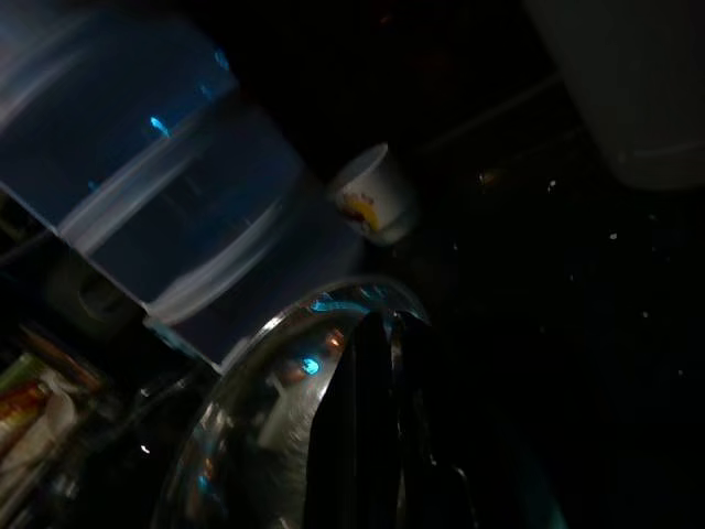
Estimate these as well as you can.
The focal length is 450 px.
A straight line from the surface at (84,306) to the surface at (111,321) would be 41 mm long.
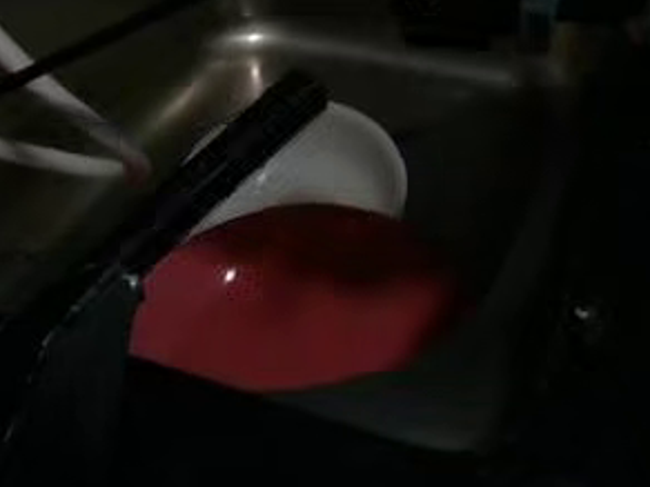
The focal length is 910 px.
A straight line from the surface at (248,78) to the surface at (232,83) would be 13 mm long.
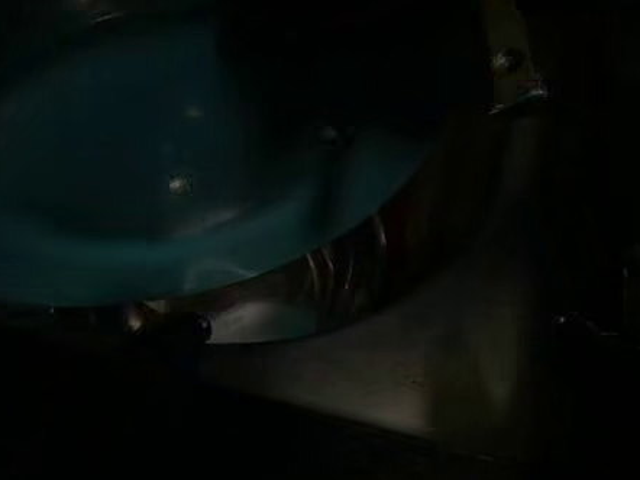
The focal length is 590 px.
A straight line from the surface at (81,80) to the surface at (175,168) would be 47 mm long.
